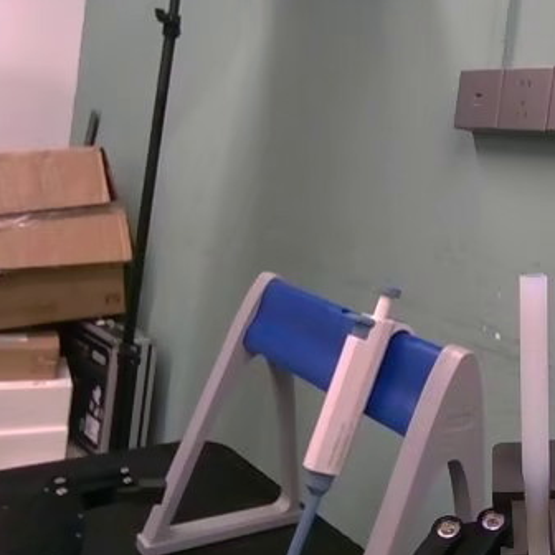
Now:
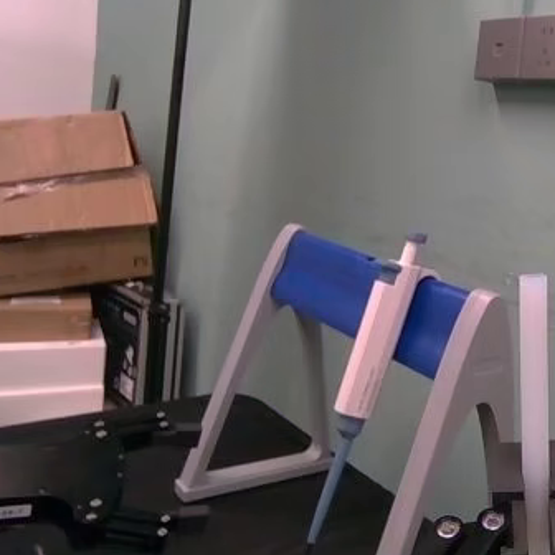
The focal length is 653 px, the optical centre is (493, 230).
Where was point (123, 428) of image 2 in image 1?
[84, 485]
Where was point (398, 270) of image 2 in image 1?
[371, 324]
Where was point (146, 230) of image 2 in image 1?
[119, 267]
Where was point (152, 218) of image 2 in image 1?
[127, 256]
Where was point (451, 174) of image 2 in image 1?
[429, 220]
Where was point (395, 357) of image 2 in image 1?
[366, 412]
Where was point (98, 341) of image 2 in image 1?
[64, 380]
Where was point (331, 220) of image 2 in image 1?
[308, 263]
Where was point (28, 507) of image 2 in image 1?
out of view
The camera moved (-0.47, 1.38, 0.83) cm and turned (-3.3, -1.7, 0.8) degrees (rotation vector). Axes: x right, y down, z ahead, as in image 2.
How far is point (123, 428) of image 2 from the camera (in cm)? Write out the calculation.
Same point in image 1: (84, 485)
Lens distortion: too large to triangulate
Depth ≈ 46.0 cm
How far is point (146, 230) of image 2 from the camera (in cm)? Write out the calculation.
Same point in image 1: (119, 267)
Lens distortion: small
Corrected for the turn = (119, 267) rotated by (3.3, 1.7, -0.8) degrees = (145, 234)
Shift in y = 234 - 230 = 4 px, too small to triangulate
Depth ≈ 174.1 cm
